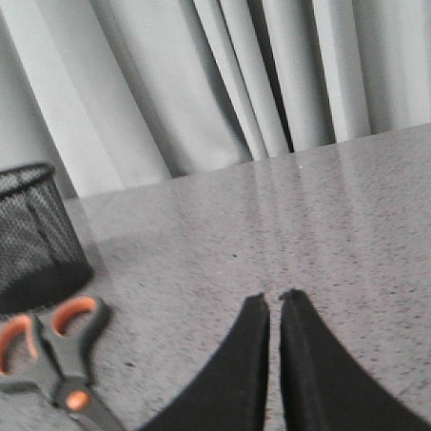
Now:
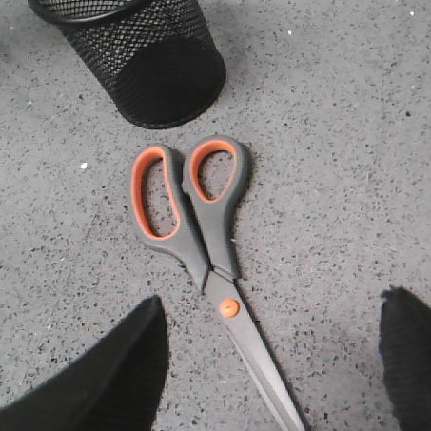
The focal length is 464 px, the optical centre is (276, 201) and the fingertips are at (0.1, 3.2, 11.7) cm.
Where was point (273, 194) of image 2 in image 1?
[128, 324]
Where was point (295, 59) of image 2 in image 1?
[150, 253]
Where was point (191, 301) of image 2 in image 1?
[41, 418]
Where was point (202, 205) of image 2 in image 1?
[58, 340]
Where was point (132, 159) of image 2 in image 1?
out of view
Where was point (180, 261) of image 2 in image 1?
[32, 385]
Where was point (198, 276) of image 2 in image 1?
[49, 388]
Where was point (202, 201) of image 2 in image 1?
[59, 337]
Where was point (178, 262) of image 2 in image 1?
[30, 393]
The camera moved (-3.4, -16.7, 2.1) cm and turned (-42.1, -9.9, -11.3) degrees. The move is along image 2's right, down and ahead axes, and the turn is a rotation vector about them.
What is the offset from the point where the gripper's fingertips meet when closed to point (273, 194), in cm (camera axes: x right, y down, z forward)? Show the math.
Same point in image 1: (128, 324)
Lens distortion: small
Without the rotation = (128, 324) rotated by (42.1, 9.9, 11.3) degrees = (219, -62)
Parallax in y = -62 − 194 = -256 px
Pixels from centre = -62 − 201 = -263 px
Depth = (focal length × move down − pixels from centre × move ahead) / parallax = (464 × (-16.7) − (-263) × 2.1) / (-256) = (-7748.8 − (-552.3)) / (-256) = -7196.5 / (-256) = 28.1 cm
Right of the camera = (x − centre x) × depth / focal length = (273 − 276) × 28.1 / 464 = -0.2 cm
Down from the camera = (y − centre y) × depth / focal length = (194 − 201) × 28.1 / 464 = -0.4 cm
From the fingertips = (right, down, depth) − fingertips = (-0.2, -0.4, 28.1) − (0.1, 3.2, 11.7) = (-0.3, -3.6, 16.4) cm
Between the fingers? no
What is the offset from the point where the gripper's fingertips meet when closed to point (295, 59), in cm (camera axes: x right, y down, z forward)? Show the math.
Same point in image 1: (150, 253)
Lens distortion: small
Without the rotation = (150, 253) rotated by (42.1, 9.9, 11.3) degrees = (247, -151)
Parallax in y = -151 − 59 = -210 px
Pixels from centre = -151 − 201 = -352 px
Depth = (focal length × move down − pixels from centre × move ahead) / parallax = (464 × (-16.7) − (-352) × 2.1) / (-210) = (-7748.8 − (-739.2)) / (-210) = -7009.6 / (-210) = 33.4 cm
Right of the camera = (x − centre x) × depth / focal length = (295 − 276) × 33.4 / 464 = 1.4 cm
Down from the camera = (y − centre y) × depth / focal length = (59 − 201) × 33.4 / 464 = -10.2 cm
From the fingertips = (right, down, depth) − fingertips = (1.4, -10.2, 33.4) − (0.1, 3.2, 11.7) = (1.3, -13.4, 21.7) cm
Between the fingers? no
